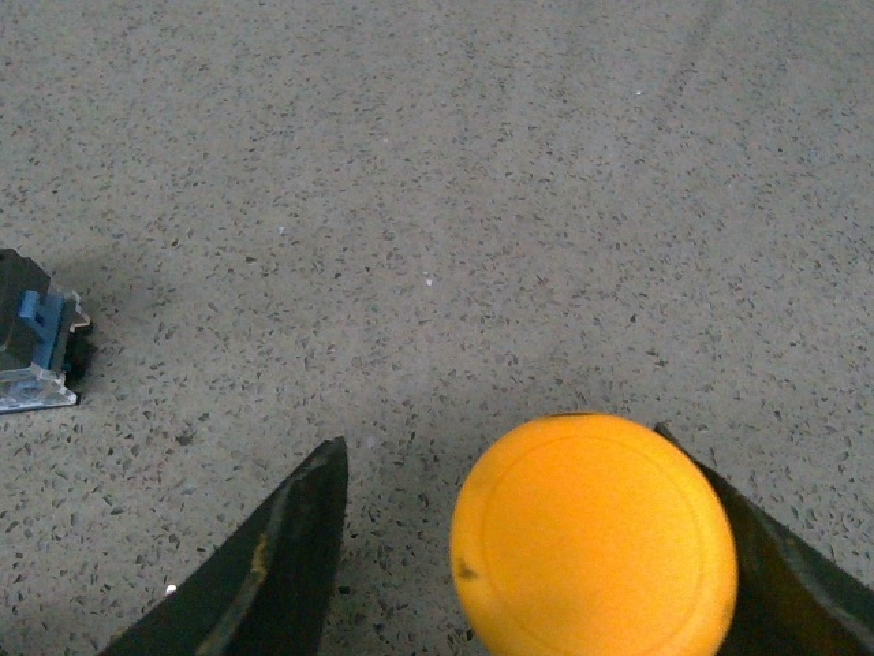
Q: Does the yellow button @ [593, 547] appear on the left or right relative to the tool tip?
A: Right
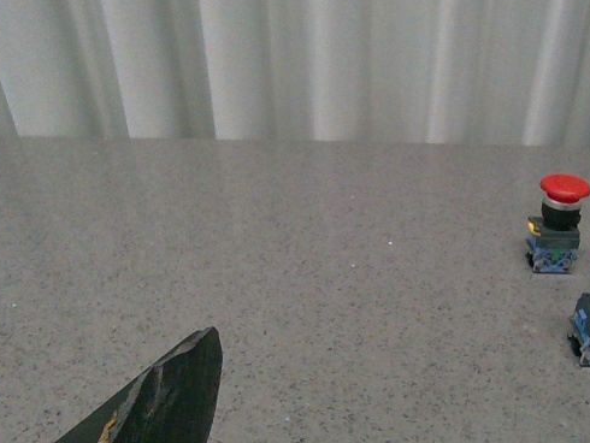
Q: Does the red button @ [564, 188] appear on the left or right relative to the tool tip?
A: Right
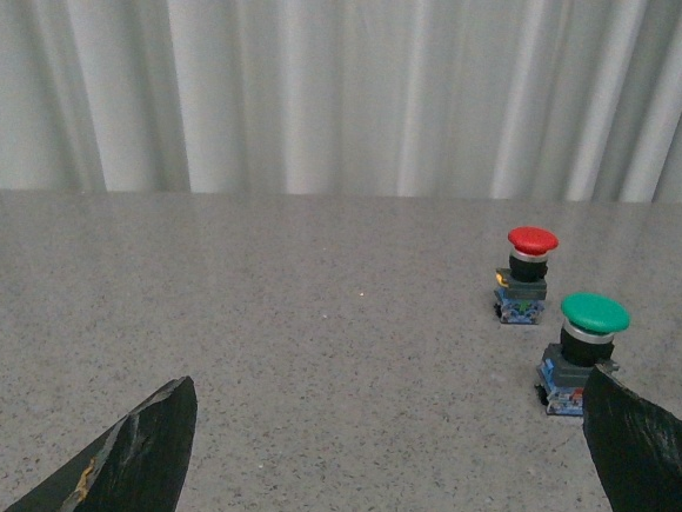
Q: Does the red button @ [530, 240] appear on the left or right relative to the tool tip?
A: Right
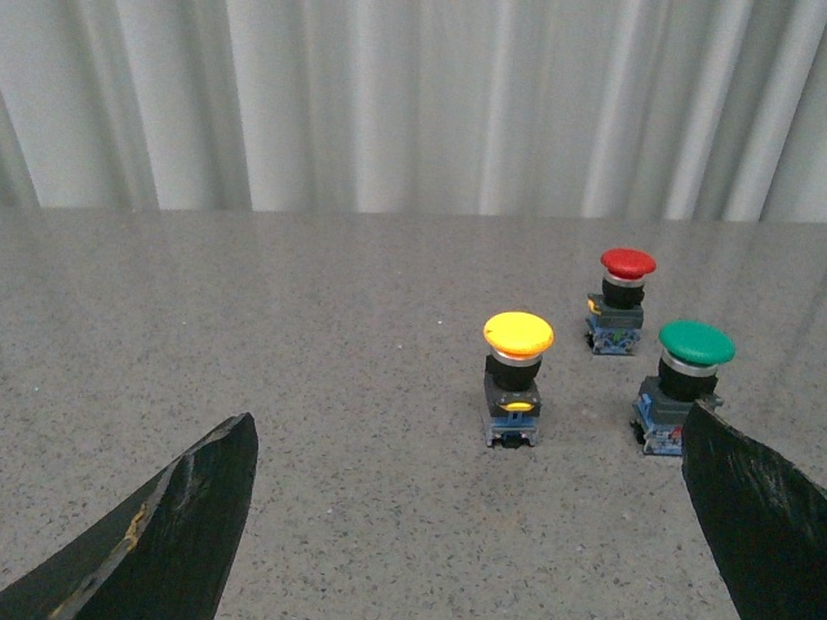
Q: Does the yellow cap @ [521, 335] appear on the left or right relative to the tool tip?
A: Right
